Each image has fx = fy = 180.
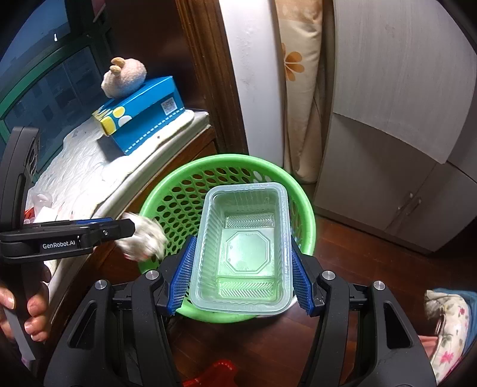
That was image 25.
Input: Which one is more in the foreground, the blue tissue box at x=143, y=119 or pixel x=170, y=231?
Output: The blue tissue box at x=143, y=119 sits closer.
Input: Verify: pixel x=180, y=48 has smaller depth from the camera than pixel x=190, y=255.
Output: no
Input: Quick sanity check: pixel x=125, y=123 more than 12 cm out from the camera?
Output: yes
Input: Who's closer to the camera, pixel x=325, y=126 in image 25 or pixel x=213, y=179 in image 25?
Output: Pixel x=213, y=179 in image 25 is nearer the lens.
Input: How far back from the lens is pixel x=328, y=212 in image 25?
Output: Pixel x=328, y=212 in image 25 sits about 72.9 cm away.
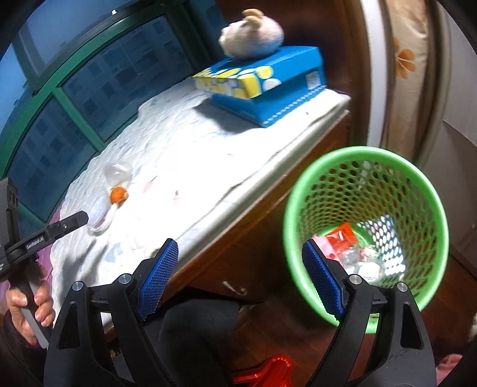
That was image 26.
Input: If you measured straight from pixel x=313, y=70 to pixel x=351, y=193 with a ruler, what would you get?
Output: Looks like 24.0 cm.
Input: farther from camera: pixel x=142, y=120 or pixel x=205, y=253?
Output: My answer is pixel x=142, y=120.
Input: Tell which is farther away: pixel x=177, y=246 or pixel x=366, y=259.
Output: Pixel x=366, y=259 is the more distant one.
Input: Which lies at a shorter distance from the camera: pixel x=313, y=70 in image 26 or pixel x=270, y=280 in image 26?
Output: Looks like pixel x=313, y=70 in image 26.
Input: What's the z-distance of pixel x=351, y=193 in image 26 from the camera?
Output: Pixel x=351, y=193 in image 26 sits about 31.8 cm away.
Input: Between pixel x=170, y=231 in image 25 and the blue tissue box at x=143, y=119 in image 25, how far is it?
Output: approx 21.5 cm
